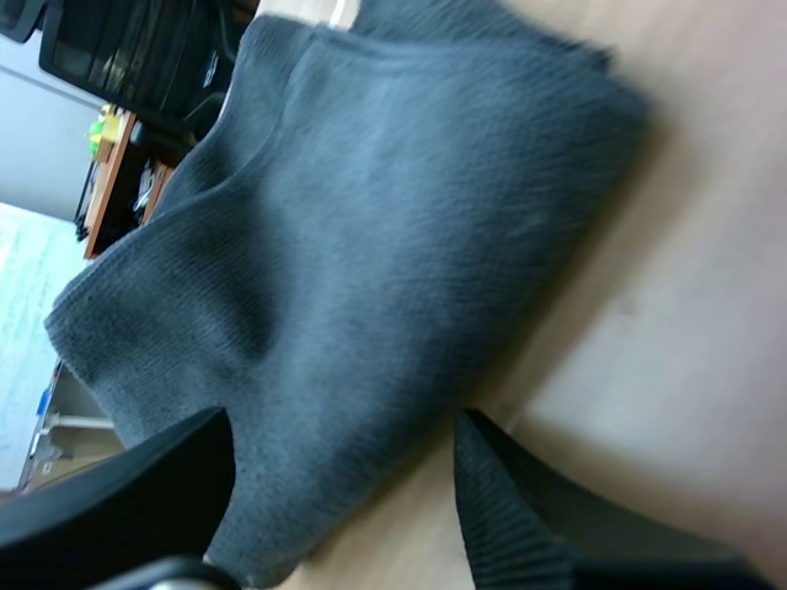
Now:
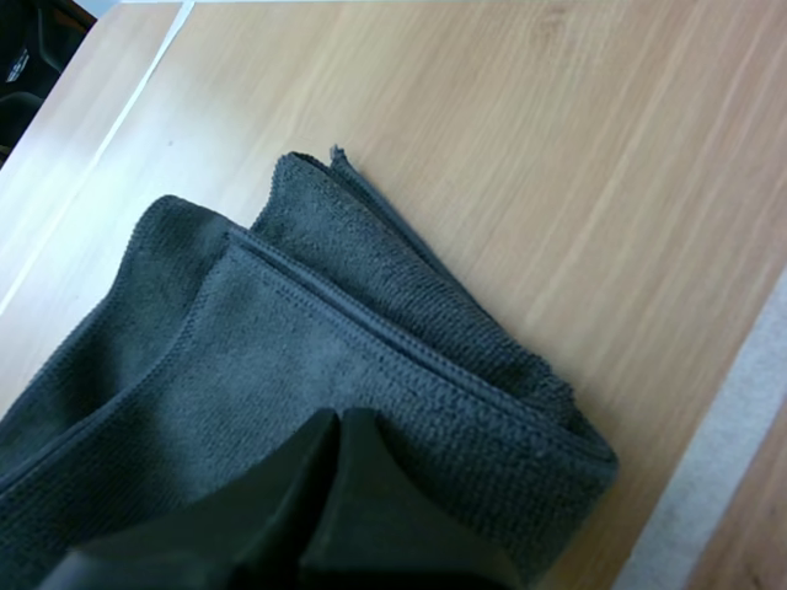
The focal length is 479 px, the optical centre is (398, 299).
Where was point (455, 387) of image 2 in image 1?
moved
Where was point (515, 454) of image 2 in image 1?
moved
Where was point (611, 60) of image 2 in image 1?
out of view
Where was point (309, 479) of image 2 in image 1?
on the gripper
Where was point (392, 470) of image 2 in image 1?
on the gripper
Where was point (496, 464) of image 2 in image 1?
moved
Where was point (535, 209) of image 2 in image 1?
out of view
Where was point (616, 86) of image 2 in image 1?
out of view
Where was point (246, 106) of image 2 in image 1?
out of view
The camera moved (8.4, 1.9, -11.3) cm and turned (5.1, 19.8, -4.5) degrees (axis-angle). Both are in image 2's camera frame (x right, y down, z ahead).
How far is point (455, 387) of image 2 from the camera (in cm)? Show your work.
Match in image 1: it moved, so can't triangulate
Depth: about 11.7 cm
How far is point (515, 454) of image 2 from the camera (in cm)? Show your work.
Match in image 1: it moved, so can't triangulate
Depth: about 10.8 cm
